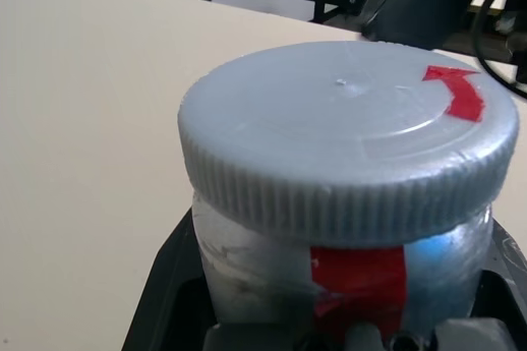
> In the real world, how wide is the grey cap (cm)?
5.5
